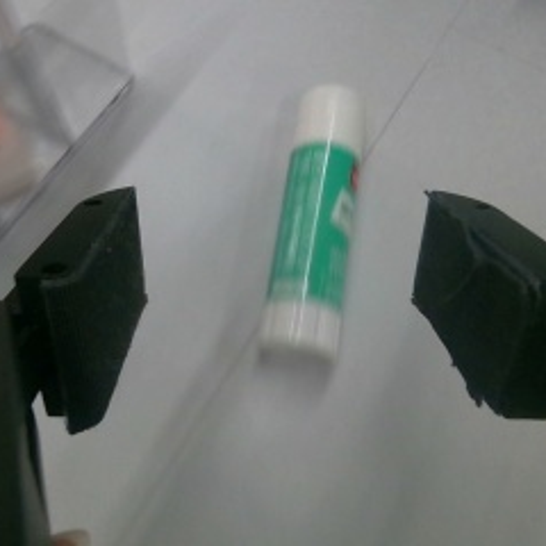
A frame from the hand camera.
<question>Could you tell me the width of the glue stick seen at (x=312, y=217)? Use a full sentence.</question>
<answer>The width of the glue stick seen at (x=312, y=217) is 0.023 m.</answer>
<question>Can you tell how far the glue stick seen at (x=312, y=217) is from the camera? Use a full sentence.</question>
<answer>The glue stick seen at (x=312, y=217) lies at roughly 0.158 m from the camera.</answer>
